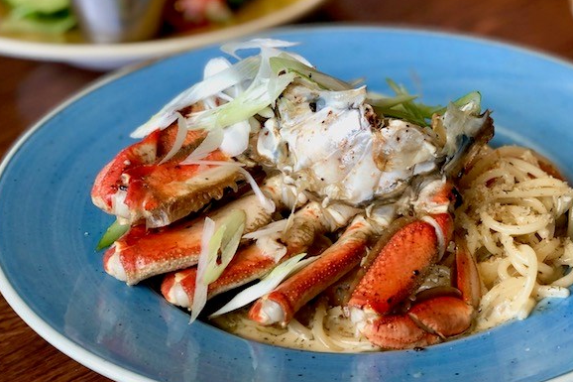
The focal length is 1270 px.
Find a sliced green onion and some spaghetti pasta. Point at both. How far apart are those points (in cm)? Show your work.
Sliced green onion: pixel (211, 251), depth: about 44.5 cm
Spaghetti pasta: pixel (498, 238), depth: about 48.5 cm
Gap across the image: about 10.5 cm
Depth gap = 48.5 - 44.5 = 4.0 cm
Distance = sqrt(gap across the image^2 + depth gap^2) = sqrt(10.5^2 + 4.0^2) = 11.2 cm
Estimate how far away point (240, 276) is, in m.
0.45
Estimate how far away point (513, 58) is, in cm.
56.2
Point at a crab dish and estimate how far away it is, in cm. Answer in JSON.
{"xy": [313, 206], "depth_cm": 47.7}
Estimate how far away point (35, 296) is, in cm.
42.3
